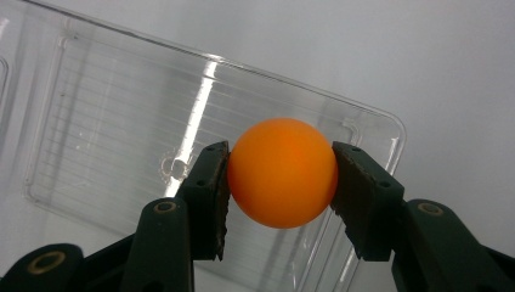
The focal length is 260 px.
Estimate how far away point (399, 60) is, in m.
0.190
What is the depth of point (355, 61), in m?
0.194
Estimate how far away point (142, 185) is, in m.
0.226
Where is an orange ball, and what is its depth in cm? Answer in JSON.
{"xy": [281, 167], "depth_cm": 7.5}
